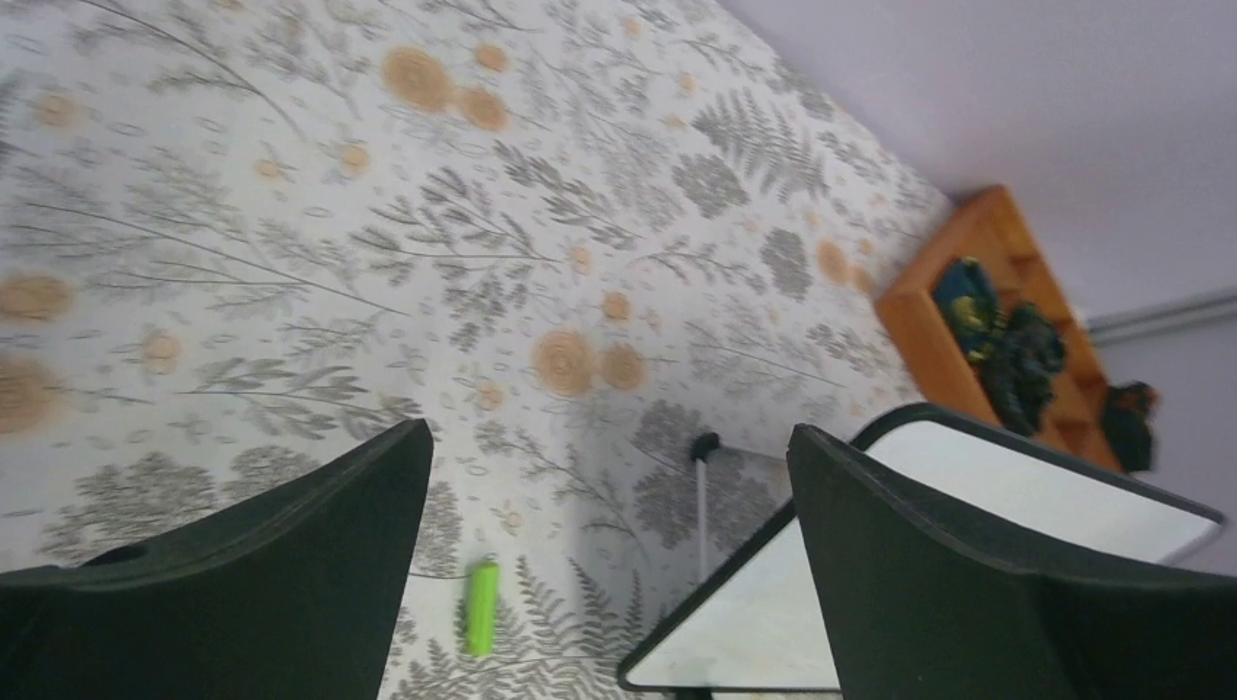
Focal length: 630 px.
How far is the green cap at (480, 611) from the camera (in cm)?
28.3
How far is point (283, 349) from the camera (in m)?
0.284
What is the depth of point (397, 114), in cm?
34.3
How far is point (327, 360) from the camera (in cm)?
29.4
